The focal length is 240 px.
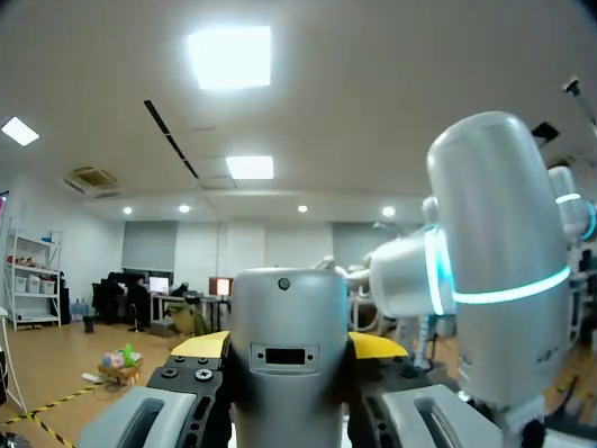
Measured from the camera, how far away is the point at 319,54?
1.441 metres

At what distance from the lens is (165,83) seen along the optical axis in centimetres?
152.5

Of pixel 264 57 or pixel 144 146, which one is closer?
pixel 264 57

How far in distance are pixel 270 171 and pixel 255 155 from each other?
0.443m

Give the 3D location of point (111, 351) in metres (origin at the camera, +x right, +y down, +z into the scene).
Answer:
(-2.461, 1.661, 2.070)

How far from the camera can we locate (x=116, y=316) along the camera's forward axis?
11.752 feet

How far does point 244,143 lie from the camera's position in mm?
2600

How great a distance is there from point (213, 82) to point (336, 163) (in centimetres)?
197.6

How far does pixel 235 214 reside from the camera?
15.418 feet

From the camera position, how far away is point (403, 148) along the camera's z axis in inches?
104.36

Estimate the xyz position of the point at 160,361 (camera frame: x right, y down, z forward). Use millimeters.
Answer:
(-1718, 1701, 2229)

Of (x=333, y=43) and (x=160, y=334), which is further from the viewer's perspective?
(x=160, y=334)

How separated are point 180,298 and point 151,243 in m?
1.537

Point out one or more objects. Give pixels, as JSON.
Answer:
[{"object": "grey cylindrical inspection probe", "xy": [290, 393]}]

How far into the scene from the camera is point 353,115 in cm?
214.8

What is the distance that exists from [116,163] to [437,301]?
370.4 centimetres

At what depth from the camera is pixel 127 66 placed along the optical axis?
1205mm

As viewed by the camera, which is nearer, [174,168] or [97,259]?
[174,168]
